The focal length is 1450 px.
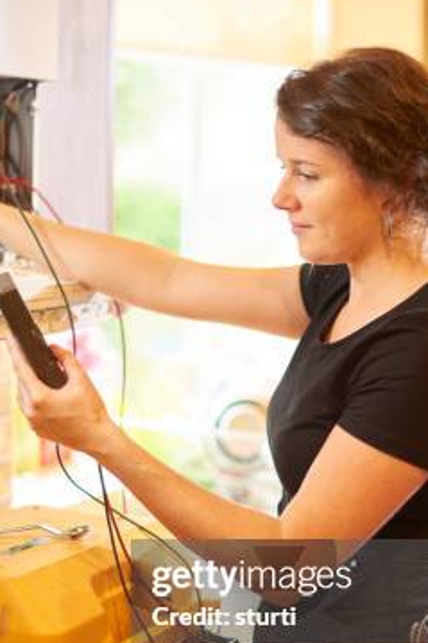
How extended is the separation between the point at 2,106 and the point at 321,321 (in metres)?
0.56

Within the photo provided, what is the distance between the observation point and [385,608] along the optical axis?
5.43 ft

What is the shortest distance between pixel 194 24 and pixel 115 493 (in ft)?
4.74

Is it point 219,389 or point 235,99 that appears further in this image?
point 235,99

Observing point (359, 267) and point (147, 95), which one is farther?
point (147, 95)

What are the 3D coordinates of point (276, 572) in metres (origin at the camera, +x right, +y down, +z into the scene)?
(0.07, 0.28, 1.62)

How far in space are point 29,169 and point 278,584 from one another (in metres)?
0.73

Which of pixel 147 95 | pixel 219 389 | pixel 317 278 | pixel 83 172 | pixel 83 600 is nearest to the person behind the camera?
pixel 83 600

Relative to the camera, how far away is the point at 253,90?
3681mm

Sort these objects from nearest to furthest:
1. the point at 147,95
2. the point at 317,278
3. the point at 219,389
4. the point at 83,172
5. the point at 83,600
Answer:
the point at 83,600, the point at 317,278, the point at 83,172, the point at 219,389, the point at 147,95

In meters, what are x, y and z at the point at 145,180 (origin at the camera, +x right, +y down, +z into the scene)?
(-0.16, -0.33, 3.47)

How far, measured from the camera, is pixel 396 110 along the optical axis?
1.59m

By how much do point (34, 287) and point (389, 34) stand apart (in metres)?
2.38

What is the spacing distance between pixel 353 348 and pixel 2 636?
493 mm

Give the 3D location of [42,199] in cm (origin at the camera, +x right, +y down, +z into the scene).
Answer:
(-24, -17, 205)

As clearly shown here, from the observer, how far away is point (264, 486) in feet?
8.56

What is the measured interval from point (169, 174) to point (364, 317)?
1955mm

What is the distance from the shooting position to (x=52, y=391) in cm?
151

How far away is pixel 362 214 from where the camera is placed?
1622 mm

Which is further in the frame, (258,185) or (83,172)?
(258,185)

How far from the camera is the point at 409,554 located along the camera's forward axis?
1.64 metres

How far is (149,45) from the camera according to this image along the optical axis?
3149 millimetres

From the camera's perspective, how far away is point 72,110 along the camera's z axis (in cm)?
218
